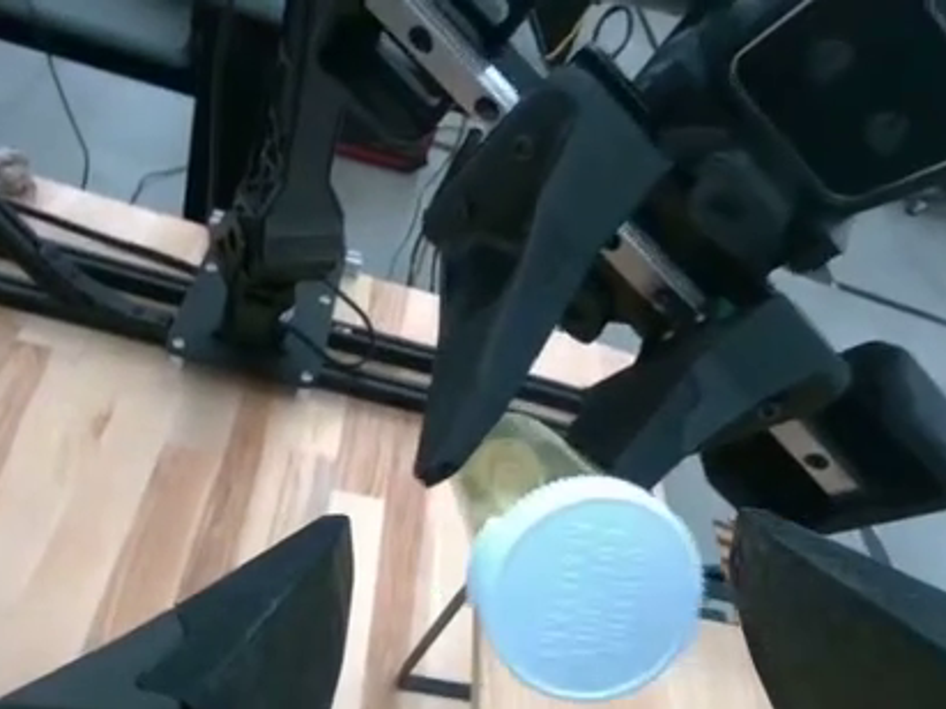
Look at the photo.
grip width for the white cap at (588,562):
0.028 metres
